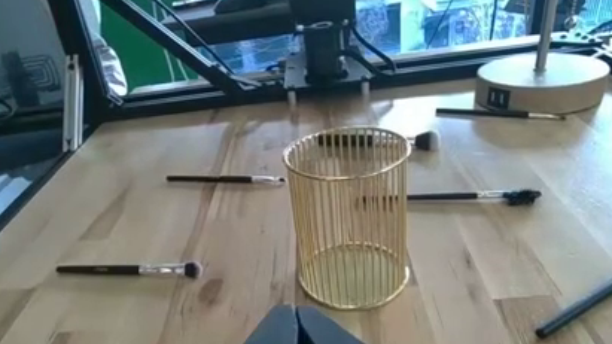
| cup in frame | yes |
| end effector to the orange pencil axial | not visible |
